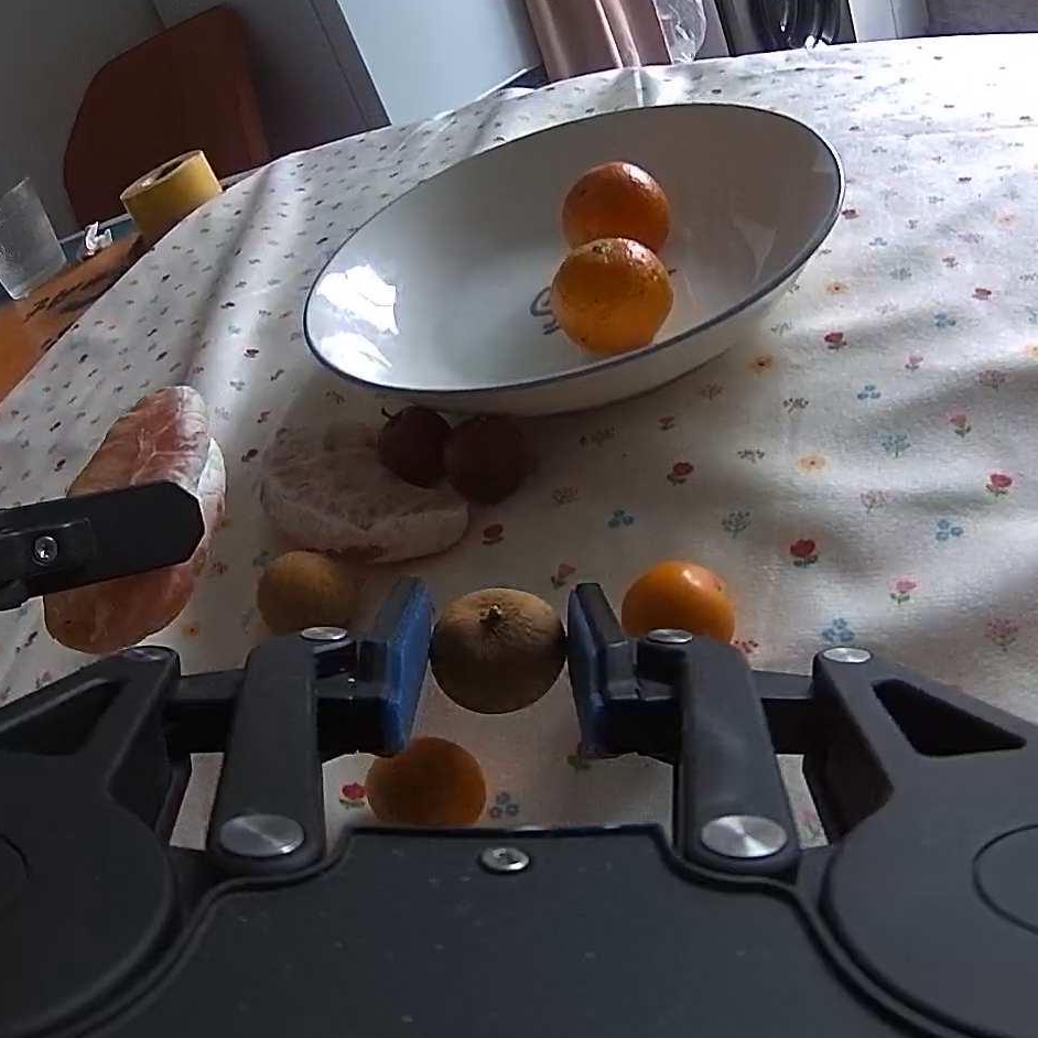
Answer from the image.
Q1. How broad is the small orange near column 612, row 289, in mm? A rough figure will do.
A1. Roughly 39 millimeters

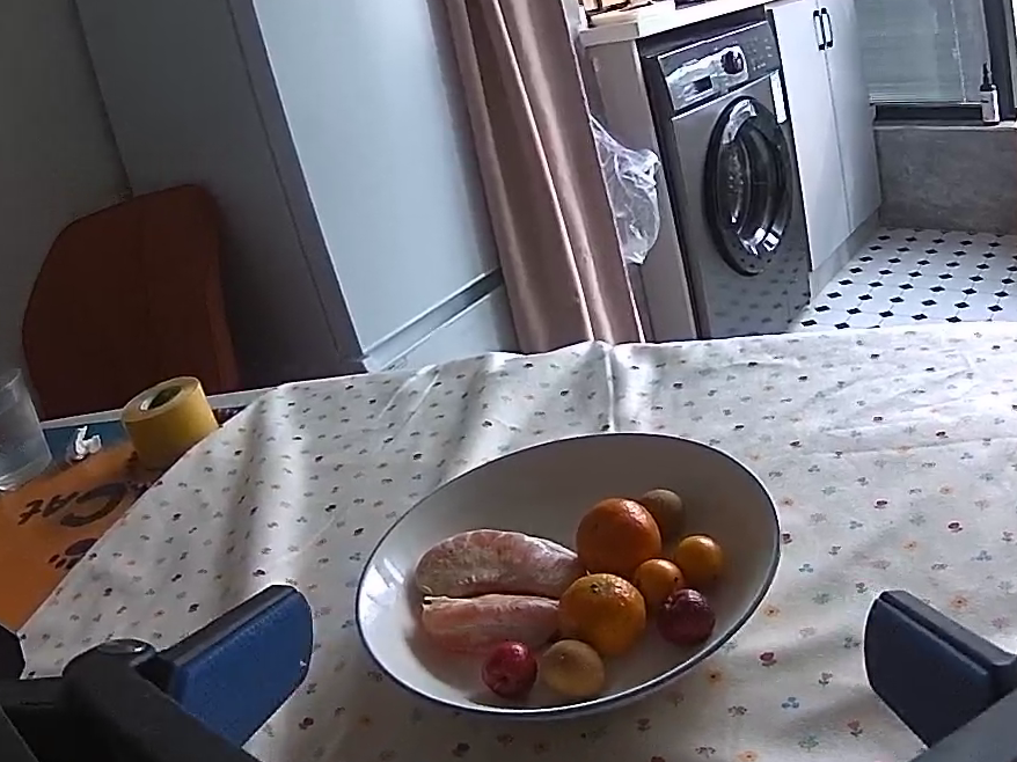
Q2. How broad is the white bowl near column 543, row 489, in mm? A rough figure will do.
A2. Roughly 202 millimeters

